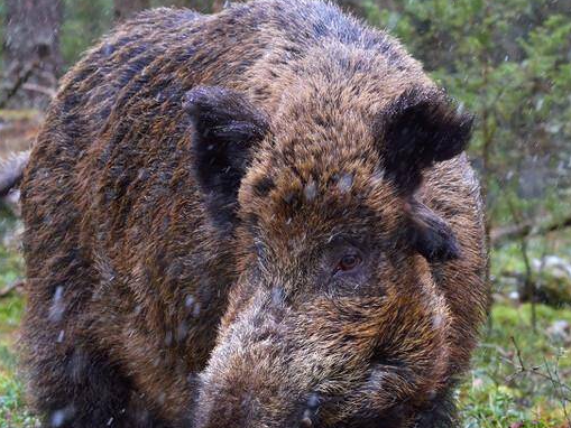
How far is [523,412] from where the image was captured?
581 cm

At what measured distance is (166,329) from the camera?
4947 mm

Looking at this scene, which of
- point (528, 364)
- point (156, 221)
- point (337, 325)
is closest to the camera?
point (337, 325)

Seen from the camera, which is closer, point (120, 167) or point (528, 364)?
point (120, 167)

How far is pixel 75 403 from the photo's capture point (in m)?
5.48

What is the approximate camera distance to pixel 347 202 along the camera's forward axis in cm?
405

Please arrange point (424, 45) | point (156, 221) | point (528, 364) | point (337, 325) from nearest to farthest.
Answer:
1. point (337, 325)
2. point (156, 221)
3. point (528, 364)
4. point (424, 45)

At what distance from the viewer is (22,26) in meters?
15.2

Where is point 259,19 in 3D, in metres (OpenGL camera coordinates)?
(-0.12, 0.91, -5.36)

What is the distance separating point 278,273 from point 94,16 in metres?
21.5

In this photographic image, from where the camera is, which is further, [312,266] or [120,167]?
[120,167]

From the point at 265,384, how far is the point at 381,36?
7.21 feet

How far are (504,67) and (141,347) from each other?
651cm

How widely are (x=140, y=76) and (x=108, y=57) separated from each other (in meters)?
0.42

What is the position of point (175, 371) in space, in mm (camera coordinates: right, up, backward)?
(-482, -693, -4946)

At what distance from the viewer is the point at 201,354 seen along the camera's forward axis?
467 cm

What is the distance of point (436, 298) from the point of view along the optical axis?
14.0ft

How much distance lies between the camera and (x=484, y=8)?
1094 centimetres

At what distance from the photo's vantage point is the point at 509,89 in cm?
1070

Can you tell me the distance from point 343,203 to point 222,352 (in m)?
0.71

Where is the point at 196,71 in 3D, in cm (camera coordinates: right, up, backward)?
(-41, 66, -532)

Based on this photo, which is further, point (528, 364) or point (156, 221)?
point (528, 364)

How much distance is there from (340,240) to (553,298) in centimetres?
819
